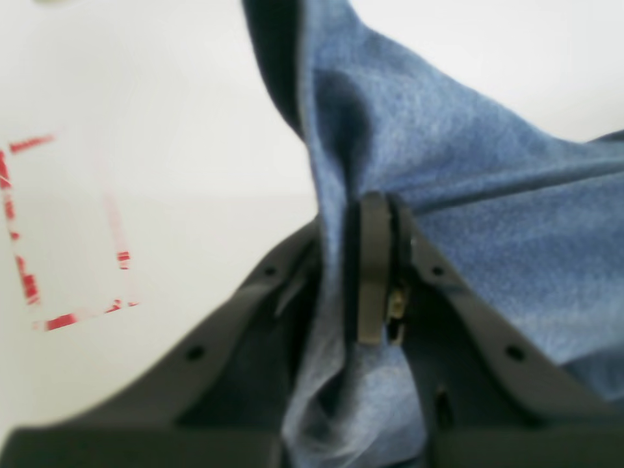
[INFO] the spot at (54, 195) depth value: 0.317m
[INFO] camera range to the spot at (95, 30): 0.332m
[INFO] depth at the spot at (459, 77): 0.278m
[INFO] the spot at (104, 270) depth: 0.303m
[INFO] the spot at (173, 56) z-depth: 0.320m
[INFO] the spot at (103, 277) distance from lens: 0.303m
